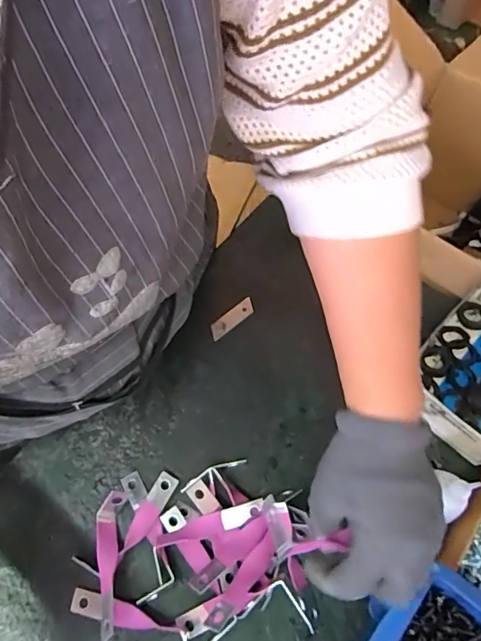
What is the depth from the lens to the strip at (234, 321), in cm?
53.5
